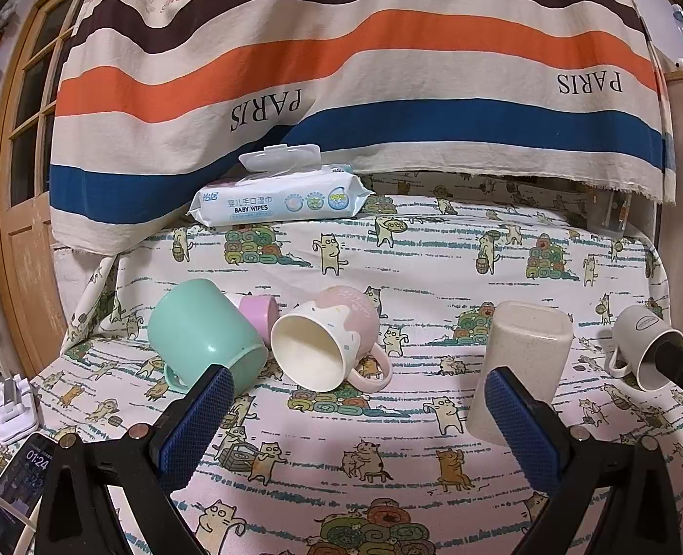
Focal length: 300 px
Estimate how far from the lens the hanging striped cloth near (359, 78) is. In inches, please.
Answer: 13.0 in
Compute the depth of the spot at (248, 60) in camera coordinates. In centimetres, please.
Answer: 26.7 cm
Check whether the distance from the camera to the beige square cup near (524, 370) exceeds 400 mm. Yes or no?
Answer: no
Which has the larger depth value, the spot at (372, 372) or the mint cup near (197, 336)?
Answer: the spot at (372, 372)
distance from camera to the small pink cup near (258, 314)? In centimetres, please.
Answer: 32.4 cm
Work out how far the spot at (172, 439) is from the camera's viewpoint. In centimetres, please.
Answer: 6.4 cm
